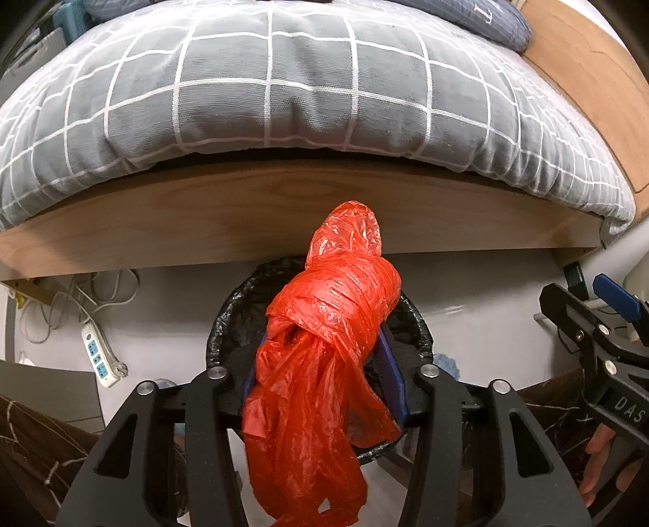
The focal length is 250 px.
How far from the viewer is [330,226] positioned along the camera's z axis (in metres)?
0.141

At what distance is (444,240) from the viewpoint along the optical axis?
1.067 feet

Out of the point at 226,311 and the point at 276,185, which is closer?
the point at 276,185

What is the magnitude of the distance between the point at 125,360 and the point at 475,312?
95.7 cm

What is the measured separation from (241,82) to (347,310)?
0.120 meters

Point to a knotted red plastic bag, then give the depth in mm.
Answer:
(329, 325), 83 mm

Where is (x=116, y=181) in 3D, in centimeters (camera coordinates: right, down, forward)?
(-17.0, -7.0, 14.4)

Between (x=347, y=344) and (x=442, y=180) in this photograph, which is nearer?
(x=347, y=344)

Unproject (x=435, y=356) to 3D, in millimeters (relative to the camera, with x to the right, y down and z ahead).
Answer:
(275, 221, 534)

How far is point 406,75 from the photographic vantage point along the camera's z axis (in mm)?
108

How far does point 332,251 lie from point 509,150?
0.167 meters

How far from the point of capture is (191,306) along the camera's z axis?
52.0cm

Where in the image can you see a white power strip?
[99, 357]

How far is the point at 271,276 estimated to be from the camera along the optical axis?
0.312m

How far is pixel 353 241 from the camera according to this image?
13.4 cm

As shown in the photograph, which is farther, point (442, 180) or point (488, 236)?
point (488, 236)

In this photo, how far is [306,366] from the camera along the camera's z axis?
75 mm

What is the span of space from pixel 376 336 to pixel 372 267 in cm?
3.2

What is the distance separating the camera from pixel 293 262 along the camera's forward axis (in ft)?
1.035
